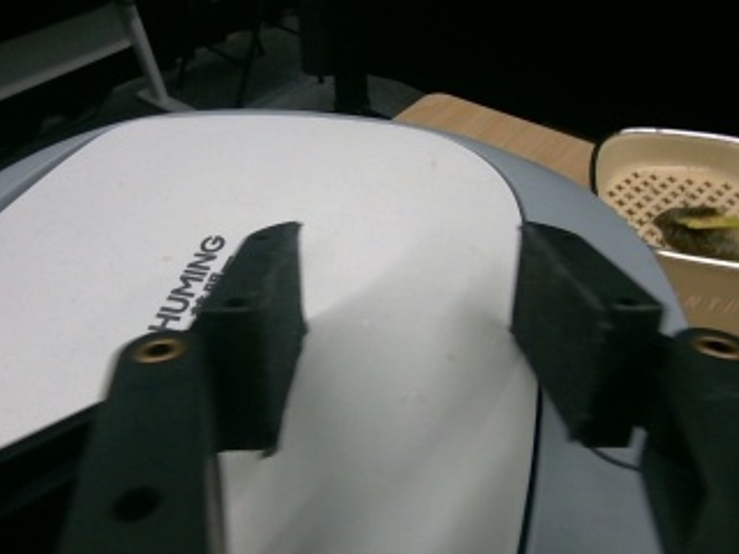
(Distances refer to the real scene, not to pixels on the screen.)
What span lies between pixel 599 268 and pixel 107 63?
7.866 feet

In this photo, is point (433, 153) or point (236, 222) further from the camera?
point (433, 153)

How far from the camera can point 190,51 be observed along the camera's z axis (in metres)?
2.151

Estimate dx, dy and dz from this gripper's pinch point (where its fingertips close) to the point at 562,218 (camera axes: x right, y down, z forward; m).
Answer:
(0.038, -0.017, 0.016)

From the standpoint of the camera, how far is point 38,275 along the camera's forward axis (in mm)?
125

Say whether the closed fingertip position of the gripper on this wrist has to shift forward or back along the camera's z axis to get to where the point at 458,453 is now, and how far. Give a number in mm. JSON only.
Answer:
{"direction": "back", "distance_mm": 19}

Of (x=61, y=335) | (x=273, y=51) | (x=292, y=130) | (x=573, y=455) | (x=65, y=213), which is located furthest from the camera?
(x=273, y=51)

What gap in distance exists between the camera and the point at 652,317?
0.062 m

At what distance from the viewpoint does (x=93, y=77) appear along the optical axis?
2.009 meters

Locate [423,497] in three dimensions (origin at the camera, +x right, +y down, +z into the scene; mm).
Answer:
(10, 39, 88)

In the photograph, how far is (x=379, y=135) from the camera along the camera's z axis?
0.532 ft

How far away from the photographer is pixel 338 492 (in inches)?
3.52

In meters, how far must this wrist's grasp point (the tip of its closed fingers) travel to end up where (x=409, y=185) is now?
0.043

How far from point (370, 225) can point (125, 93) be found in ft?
7.801

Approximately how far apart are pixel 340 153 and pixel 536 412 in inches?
3.98

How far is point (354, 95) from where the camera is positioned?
64.99 inches

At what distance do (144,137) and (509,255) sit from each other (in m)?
0.129

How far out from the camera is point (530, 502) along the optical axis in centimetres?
8.7

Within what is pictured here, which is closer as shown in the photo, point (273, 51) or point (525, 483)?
point (525, 483)

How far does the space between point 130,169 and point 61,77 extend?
220.7cm

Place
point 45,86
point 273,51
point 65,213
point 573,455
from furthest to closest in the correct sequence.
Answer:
point 273,51
point 45,86
point 65,213
point 573,455

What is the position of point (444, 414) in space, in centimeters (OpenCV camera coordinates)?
(1.5, 2.7, 9.7)

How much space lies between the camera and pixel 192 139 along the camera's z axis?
0.164 metres

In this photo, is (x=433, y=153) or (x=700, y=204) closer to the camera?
(x=433, y=153)

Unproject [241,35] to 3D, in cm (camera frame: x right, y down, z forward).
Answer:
(-60.4, -113.9, 236.4)

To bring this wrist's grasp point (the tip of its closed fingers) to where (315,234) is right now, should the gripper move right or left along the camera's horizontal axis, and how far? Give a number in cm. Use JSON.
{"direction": "left", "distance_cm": 2.4}
